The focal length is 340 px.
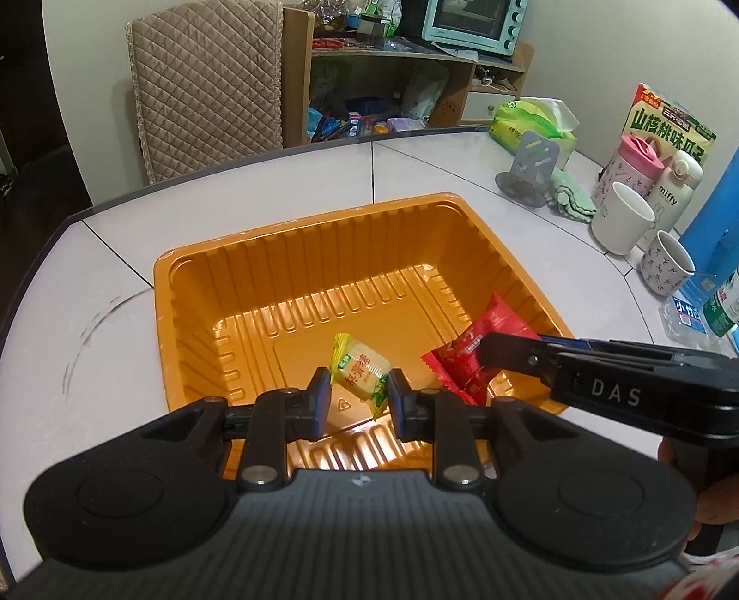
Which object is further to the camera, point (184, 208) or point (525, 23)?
point (525, 23)

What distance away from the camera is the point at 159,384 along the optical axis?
234 millimetres

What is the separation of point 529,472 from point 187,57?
3.392 feet

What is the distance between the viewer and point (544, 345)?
0.143 metres

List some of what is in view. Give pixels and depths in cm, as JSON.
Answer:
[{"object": "yellow-green snack", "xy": [360, 372], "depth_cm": 15.3}, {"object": "desk", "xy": [531, 240], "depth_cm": 40.3}]

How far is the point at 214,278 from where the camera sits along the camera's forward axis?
252 millimetres

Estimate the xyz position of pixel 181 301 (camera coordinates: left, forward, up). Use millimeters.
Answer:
(130, 224, -7)

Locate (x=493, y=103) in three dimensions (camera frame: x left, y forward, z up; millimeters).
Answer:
(-506, 1109, 724)

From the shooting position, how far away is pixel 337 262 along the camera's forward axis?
296 mm

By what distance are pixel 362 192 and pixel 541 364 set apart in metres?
0.326

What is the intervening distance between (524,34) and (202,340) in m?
1.471

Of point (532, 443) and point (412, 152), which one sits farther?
point (412, 152)

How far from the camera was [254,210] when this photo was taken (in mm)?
371

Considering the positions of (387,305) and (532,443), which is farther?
(387,305)

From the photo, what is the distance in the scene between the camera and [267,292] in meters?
0.283

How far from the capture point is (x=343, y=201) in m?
0.398

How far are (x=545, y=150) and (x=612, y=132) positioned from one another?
83.7 cm

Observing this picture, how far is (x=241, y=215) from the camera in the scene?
362mm
